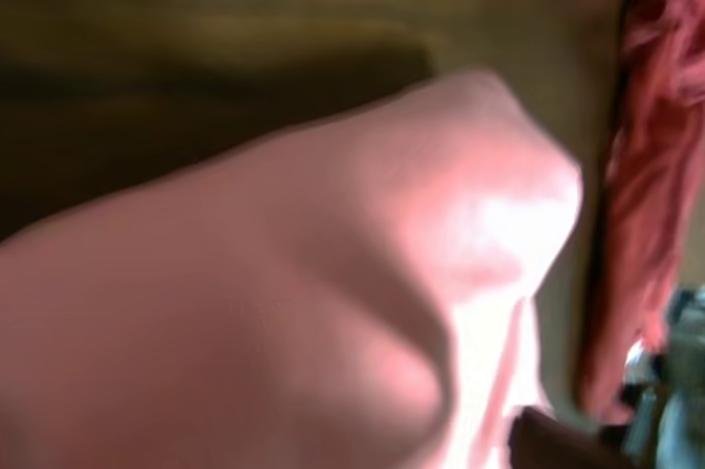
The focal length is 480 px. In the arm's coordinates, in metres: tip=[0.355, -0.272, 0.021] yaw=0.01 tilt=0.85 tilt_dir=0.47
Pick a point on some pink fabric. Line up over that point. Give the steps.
Pink fabric: at (680, 38)
Where the gripper would land: (197, 387)
Gap right in the image ≈ 0.385 m
Gap up in the image ≈ 0.170 m
Image right, in the arm's axes = (cos(yaw), sin(yaw)) = (cos(0.01), sin(0.01)) = (1.000, 0.010)
Image up, in the arm's axes = (-sin(yaw), cos(yaw)) = (-0.010, 1.000)
Move = gap right * image right + gap up * image up = 0.385 * (1.000, 0.010) + 0.170 * (-0.010, 1.000) = (0.383, 0.174) m
Target = tip + move = (0.355, -0.272) + (0.383, 0.174) = (0.738, -0.098) m
Length of the move = sqrt(0.383^2 + 0.174^2) = 0.421 m
Lined up to begin with (within 0.02 m)? 0.421 >= 0.02, so no
